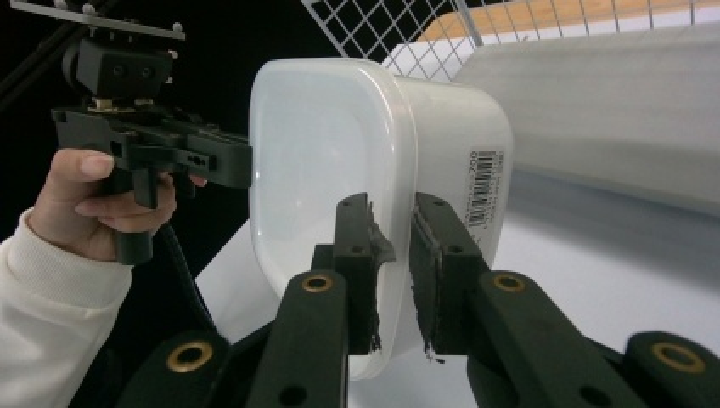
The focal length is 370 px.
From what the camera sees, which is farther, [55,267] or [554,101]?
[554,101]

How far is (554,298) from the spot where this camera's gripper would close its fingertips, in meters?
0.182

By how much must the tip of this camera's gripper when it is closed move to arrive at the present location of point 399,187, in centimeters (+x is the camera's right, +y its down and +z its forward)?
(0.2, -1.1, -1.6)

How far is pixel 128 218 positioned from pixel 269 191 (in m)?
0.118

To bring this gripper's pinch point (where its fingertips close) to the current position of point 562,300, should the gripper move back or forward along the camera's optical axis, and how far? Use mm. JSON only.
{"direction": "forward", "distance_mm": 123}

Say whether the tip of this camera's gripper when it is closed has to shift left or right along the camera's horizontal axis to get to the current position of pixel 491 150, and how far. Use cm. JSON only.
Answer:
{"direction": "right", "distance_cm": 4.0}

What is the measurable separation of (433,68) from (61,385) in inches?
20.32

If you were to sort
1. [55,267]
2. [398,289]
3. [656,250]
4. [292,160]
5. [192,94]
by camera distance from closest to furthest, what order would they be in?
[398,289] < [292,160] < [656,250] < [55,267] < [192,94]

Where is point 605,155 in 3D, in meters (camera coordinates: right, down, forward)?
(0.177, -0.035, 0.263)

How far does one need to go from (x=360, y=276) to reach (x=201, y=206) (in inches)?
49.84

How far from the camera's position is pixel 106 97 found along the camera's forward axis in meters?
0.220

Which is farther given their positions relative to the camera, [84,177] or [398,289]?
[84,177]

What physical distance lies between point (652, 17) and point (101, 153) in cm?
43.0

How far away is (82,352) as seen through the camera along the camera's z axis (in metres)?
0.296

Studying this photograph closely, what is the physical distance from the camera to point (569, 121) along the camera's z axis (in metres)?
0.300

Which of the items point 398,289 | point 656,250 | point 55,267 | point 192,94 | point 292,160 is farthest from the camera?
point 192,94

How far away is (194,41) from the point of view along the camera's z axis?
1.038 meters

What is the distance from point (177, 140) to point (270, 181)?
0.057 metres

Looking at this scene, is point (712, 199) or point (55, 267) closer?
point (712, 199)

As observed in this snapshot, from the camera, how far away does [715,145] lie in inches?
8.82

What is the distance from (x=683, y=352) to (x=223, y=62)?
3.996ft

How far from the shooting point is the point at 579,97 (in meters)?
0.308

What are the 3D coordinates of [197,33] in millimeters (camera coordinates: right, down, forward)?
(-456, -481, 1036)

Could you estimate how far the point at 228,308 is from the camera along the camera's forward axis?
1.466 feet

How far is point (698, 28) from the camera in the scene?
0.280 metres

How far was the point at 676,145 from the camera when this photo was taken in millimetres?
238

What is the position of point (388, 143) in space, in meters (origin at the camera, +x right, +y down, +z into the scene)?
(0.007, -0.015, 0.095)
